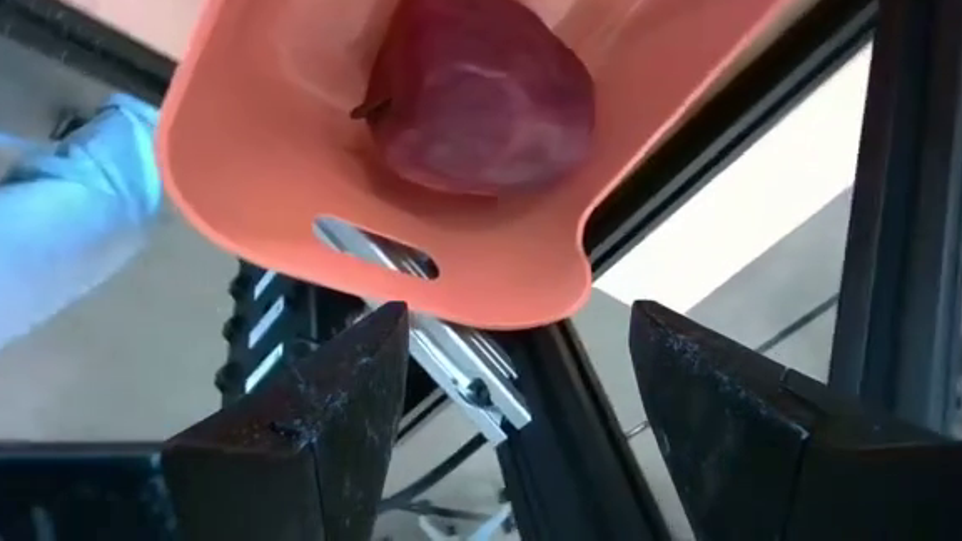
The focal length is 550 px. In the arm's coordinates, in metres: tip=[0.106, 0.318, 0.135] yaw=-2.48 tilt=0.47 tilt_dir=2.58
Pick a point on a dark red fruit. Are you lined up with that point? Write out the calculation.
Dark red fruit: pixel (476, 91)
Going straight down, the gripper lands at: (472, 115)
Error right in the picture ~ 0.001 m
Error up in the picture ~ 0.007 m
Picture right, in the arm's axes = (cos(yaw), sin(yaw)) = (cos(-2.48), sin(-2.48)) = (-0.789, -0.614)
Picture up, in the arm's axes = (-sin(yaw), cos(yaw)) = (0.614, -0.789)
Move = error right * picture right + error up * picture up = 0.001 * (-0.789, -0.614) + 0.007 * (0.614, -0.789) = (0.004, -0.006) m
New position = tip + move = (0.106, 0.318) + (0.004, -0.006) = (0.110, 0.312) m
Distance to move = sqrt(0.004**2 + (-0.006)**2) = 0.007 m
Lined up (within 0.02 m)? 0.007 < 0.02, so yes
